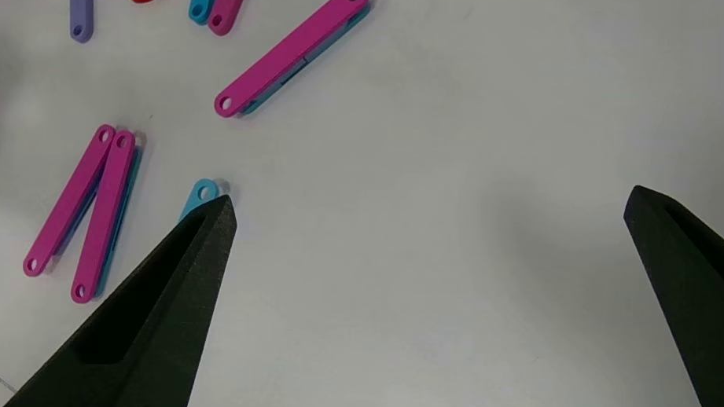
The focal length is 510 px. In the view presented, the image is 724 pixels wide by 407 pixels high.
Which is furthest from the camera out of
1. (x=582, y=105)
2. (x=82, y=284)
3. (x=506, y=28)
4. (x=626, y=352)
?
(x=82, y=284)

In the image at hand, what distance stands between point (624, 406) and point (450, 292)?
0.338 feet

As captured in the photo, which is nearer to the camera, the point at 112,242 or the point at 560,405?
the point at 560,405

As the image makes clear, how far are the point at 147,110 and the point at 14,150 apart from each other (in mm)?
144

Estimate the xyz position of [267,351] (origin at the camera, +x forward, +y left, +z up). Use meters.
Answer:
(0.317, 0.058, -0.092)

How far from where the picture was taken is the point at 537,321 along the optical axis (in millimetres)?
261

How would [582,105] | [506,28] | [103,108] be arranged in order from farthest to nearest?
1. [103,108]
2. [506,28]
3. [582,105]

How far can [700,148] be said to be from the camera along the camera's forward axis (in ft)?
0.825

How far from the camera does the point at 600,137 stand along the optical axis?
27.2 centimetres

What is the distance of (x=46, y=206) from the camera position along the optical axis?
1.392 feet

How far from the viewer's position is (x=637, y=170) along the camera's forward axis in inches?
10.26

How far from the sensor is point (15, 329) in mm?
406

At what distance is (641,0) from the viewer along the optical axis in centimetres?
28.1

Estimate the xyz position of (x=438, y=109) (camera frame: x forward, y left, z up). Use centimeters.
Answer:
(31.2, -4.7, 5.7)

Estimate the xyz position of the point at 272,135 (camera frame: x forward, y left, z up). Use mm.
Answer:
(355, 60, 46)

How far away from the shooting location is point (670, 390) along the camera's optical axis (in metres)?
0.230

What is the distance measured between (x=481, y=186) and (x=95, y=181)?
294mm

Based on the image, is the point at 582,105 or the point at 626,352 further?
the point at 582,105

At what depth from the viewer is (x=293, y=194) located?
1.106ft

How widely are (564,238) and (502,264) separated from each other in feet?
0.117

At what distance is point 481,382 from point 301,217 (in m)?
0.149

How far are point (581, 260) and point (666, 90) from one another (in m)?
0.101

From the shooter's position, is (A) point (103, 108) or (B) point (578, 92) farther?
(A) point (103, 108)
